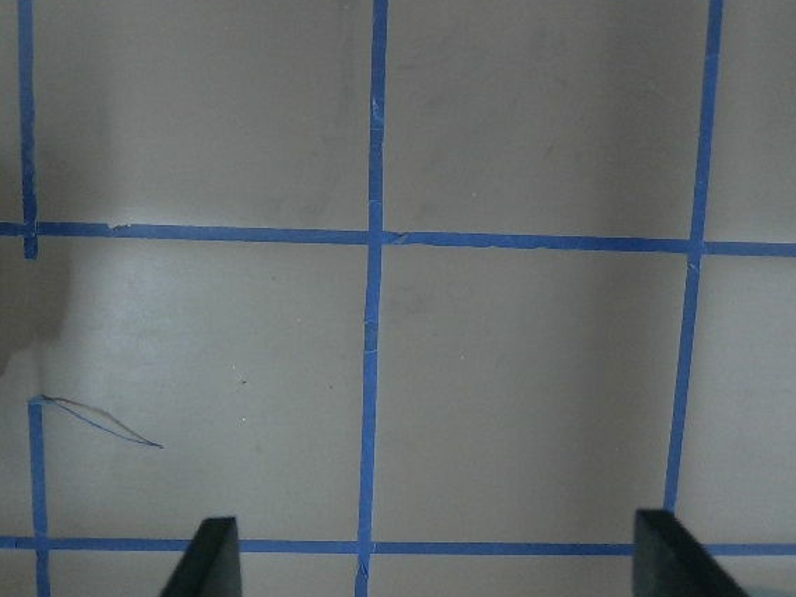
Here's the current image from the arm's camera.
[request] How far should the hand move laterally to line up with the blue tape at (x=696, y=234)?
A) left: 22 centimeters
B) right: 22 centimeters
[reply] B)
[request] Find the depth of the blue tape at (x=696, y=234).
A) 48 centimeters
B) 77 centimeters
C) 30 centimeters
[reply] A)
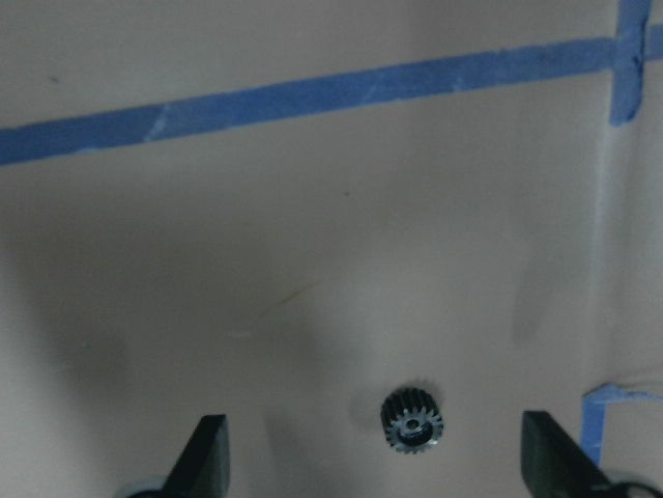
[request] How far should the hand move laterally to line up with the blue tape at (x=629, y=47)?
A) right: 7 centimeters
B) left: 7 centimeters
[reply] A)
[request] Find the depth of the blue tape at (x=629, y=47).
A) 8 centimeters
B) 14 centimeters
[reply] B)
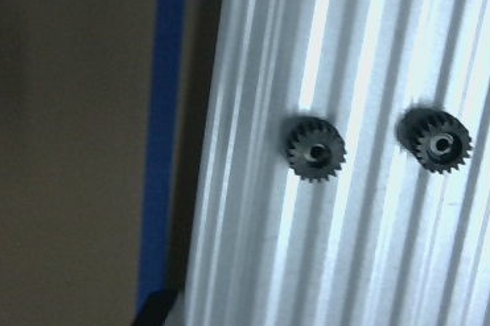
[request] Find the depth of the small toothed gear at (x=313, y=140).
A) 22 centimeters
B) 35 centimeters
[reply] A)
